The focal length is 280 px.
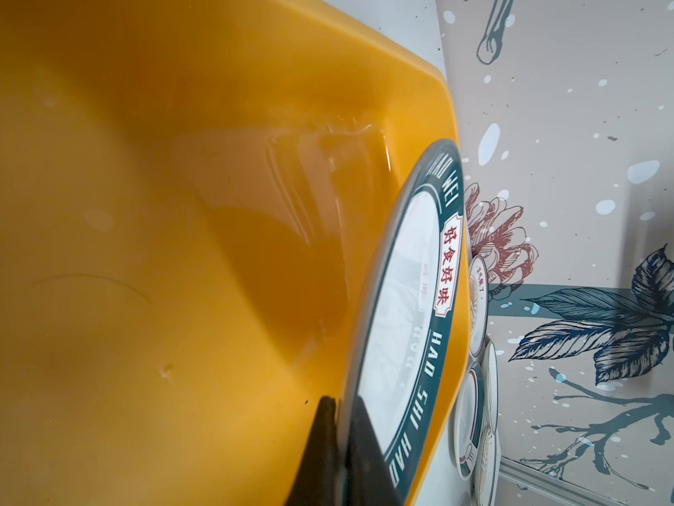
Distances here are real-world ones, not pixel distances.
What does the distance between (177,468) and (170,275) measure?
0.081m

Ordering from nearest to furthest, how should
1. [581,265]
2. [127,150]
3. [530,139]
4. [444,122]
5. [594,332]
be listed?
[127,150], [444,122], [530,139], [581,265], [594,332]

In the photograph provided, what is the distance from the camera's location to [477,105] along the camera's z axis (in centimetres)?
45.2

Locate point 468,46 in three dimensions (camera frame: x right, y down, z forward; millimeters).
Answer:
(197, -289, 416)

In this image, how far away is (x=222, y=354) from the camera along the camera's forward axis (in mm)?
145

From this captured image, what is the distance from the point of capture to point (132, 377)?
118mm

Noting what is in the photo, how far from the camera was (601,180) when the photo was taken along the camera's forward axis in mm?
426

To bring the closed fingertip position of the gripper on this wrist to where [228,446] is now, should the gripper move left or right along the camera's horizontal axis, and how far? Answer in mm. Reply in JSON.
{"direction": "left", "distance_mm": 56}

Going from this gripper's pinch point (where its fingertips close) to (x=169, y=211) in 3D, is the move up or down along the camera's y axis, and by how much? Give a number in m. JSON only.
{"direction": "up", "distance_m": 0.067}

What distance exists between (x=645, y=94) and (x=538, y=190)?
160 millimetres

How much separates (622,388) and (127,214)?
0.871m

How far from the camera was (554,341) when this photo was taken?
61.3 centimetres

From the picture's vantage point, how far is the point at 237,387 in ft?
0.497

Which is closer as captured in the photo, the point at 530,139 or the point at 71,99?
the point at 71,99

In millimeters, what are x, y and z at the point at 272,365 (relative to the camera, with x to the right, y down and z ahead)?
(-39, 63, 172)

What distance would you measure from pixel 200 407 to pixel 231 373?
0.062 ft

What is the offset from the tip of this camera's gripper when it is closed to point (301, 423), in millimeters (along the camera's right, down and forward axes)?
(-23, 57, 97)

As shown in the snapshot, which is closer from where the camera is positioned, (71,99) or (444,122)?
(71,99)

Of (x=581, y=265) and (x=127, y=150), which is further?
(x=581, y=265)

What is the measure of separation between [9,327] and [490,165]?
57.0cm

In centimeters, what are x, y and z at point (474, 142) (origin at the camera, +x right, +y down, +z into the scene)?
(23.7, -17.8, 48.2)

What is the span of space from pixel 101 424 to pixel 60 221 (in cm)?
7.4

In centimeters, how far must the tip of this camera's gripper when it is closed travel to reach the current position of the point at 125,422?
8.9

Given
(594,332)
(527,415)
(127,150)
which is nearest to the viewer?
(127,150)

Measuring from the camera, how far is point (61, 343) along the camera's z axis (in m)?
0.103

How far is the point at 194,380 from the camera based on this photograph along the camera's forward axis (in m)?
0.135

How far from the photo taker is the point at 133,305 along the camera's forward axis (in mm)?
118
